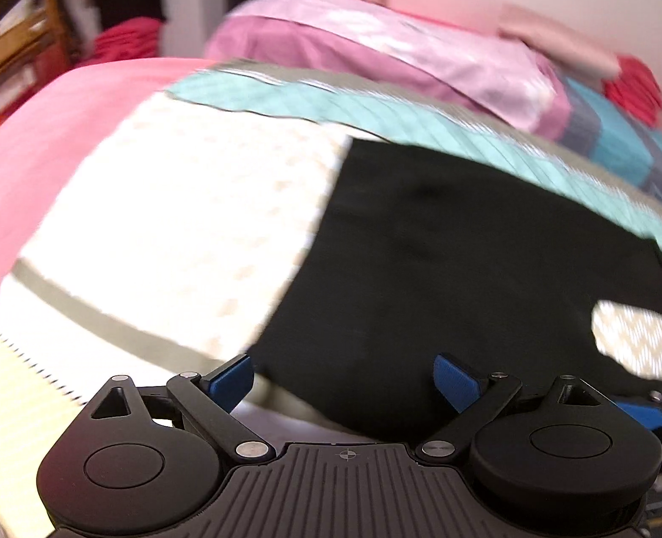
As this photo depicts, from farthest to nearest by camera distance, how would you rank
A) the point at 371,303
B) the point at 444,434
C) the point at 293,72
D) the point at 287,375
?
the point at 293,72, the point at 371,303, the point at 287,375, the point at 444,434

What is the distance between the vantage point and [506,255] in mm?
247

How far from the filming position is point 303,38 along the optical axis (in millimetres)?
678

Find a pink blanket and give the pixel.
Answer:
(58, 142)

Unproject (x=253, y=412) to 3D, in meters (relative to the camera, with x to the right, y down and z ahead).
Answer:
(-0.046, 0.085, 0.169)

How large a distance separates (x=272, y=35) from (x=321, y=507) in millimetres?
955

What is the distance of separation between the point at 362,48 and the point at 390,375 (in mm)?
794

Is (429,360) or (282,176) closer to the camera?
(429,360)

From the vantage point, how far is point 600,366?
0.18 meters

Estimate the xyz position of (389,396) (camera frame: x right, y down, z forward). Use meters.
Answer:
(0.035, 0.077, 0.177)

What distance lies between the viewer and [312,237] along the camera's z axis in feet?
0.80

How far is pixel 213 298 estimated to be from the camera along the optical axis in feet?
0.71

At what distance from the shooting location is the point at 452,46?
2.214 feet

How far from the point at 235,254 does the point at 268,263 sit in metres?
0.03

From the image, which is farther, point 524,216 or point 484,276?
point 524,216

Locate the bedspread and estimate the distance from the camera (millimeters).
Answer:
[185,214], 255 millimeters

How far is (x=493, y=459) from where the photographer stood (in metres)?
0.05

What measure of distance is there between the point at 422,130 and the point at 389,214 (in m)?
0.15

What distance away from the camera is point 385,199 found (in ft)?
0.85
